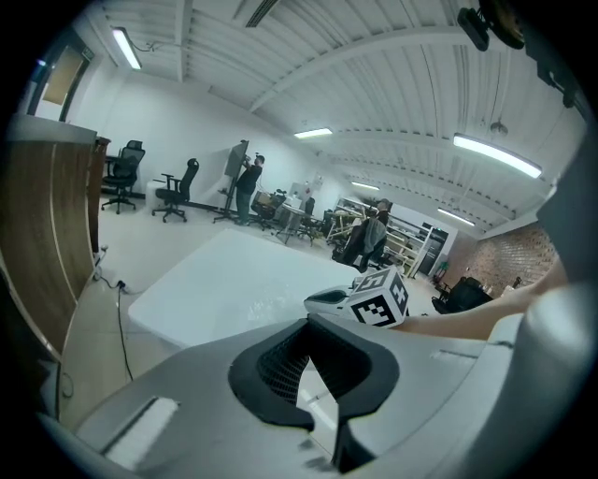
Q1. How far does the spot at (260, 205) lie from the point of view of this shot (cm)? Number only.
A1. 315.4

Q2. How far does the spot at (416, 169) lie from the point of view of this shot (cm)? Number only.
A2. 258.0

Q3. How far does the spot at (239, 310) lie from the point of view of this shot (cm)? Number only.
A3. 28.6

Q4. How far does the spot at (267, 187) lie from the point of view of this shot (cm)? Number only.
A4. 380.7

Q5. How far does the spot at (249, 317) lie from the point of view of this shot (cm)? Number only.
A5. 27.9

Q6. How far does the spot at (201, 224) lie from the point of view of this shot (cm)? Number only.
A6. 228.0

